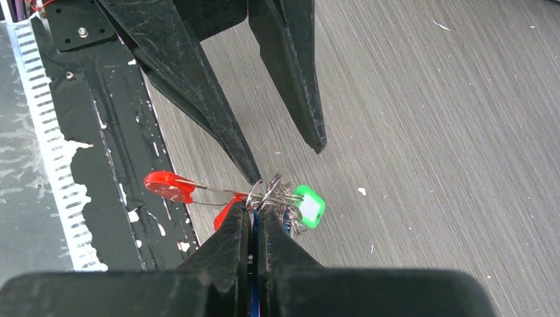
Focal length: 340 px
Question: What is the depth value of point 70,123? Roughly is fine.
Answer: Approximately 14 in.

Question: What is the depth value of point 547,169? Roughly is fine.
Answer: Approximately 17 in.

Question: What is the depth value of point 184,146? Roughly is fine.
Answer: Approximately 15 in.

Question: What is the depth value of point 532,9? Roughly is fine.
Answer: Approximately 18 in.

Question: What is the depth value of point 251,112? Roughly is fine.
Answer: Approximately 16 in.

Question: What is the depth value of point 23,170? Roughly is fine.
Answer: Approximately 14 in.

